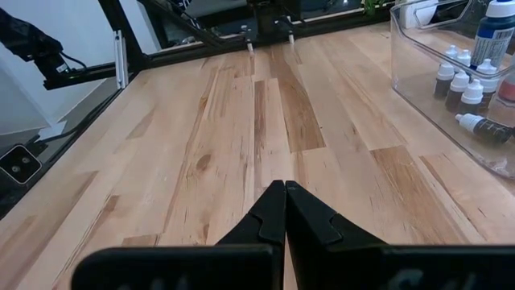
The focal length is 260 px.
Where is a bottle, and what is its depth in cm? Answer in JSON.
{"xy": [460, 80], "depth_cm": 30.2}
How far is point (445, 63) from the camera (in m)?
0.328
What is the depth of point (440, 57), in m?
0.324
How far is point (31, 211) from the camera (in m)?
0.323
